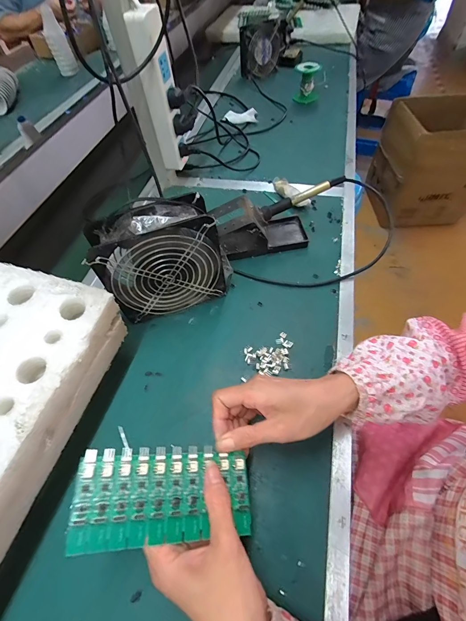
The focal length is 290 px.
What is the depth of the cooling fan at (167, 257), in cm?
38.9
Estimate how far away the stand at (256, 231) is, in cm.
47.4
